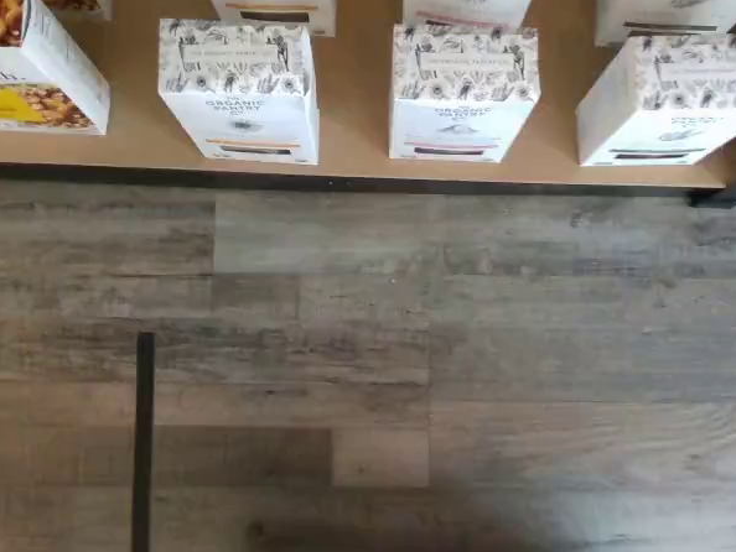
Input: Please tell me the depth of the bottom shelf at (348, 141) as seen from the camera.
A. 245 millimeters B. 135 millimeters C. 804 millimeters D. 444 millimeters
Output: C
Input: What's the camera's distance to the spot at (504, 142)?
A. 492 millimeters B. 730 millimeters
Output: B
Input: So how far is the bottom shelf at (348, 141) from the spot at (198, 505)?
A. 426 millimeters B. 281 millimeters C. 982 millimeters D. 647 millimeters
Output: A
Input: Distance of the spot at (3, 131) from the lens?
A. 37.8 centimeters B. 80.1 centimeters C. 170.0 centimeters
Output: B
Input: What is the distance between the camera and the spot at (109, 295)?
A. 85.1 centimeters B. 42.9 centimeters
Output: A
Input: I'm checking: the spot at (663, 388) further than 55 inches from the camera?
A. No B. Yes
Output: A
